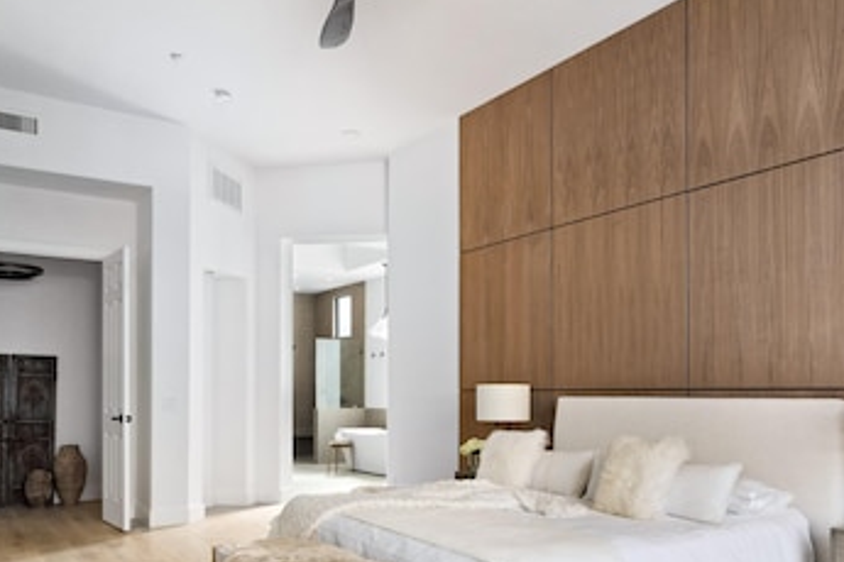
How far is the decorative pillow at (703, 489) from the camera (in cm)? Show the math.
Opposite edges: (666, 494), (734, 494)
Physical size ≈ 31.6 cm
Size in pixels = 734 − 666 = 68 px
Focal length ≈ 760 px
Depth = focal length × physical size / size in pixels = 760 × 31.6 / 68 = 353.2 cm
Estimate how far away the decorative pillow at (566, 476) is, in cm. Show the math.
Opposite edges: (532, 474), (591, 474)
Physical size ≈ 33.1 cm
Size in pixels = 591 − 532 = 59 px
Depth = focal length × physical size / size in pixels = 760 × 33.1 / 59 = 426.4 cm
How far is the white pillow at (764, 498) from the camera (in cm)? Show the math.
Opposite edges: (730, 498), (794, 498)
Physical size ≈ 30.1 cm
Size in pixels = 794 − 730 = 64 px
Depth = focal length × physical size / size in pixels = 760 × 30.1 / 64 = 357.4 cm
